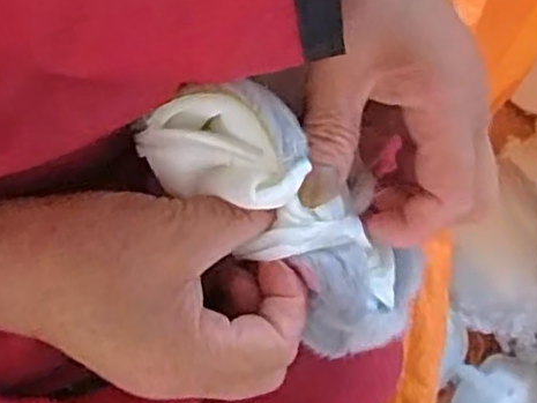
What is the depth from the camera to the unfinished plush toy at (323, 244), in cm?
29.6
